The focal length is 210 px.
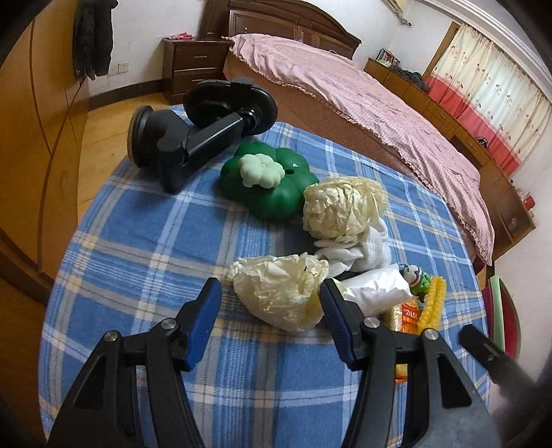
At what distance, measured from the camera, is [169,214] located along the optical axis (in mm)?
159

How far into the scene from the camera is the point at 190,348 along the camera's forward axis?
0.066 metres

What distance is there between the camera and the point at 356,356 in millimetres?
63

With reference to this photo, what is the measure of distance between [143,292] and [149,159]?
116 millimetres

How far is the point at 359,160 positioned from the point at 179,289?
11.93 inches

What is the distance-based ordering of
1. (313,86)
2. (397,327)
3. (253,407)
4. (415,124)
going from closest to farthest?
(253,407) → (397,327) → (313,86) → (415,124)

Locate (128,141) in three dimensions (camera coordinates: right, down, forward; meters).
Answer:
(-0.122, -0.073, 0.137)

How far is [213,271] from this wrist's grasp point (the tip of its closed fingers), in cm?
4.5

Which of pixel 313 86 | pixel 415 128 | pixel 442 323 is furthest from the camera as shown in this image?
pixel 415 128

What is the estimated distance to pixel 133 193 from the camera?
159 millimetres

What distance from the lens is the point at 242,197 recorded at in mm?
175

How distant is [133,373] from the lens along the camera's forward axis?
0.183 feet

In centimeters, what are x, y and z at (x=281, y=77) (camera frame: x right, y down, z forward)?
(4.2, -79.8, 91.4)

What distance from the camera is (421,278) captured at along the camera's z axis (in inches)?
6.25

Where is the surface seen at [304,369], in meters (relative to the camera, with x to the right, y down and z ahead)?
(0.021, 0.098, 0.121)

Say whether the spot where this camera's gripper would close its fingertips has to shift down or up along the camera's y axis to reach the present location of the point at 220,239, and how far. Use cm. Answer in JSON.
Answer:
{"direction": "up", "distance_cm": 2.6}

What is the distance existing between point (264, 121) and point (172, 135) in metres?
0.116

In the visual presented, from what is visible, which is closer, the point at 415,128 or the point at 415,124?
the point at 415,128

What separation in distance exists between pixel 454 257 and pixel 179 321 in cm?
37.7

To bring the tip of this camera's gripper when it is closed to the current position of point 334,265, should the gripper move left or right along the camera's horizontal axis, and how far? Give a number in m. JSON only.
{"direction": "right", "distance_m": 0.044}

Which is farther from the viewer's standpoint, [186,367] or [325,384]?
[325,384]

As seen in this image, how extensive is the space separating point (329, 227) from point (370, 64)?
142.40 inches

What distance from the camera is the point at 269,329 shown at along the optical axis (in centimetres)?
13.3

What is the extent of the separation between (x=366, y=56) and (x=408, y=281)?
359.2cm

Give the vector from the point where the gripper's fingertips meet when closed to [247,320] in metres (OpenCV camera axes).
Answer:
(-0.017, 0.028, 0.002)

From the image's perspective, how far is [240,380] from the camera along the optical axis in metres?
0.108
